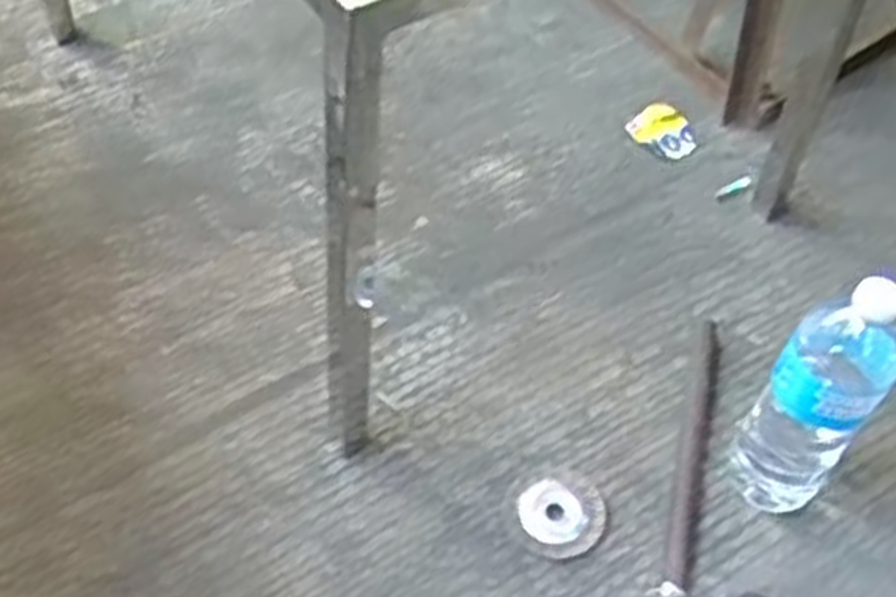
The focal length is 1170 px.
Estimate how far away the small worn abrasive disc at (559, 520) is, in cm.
97.6
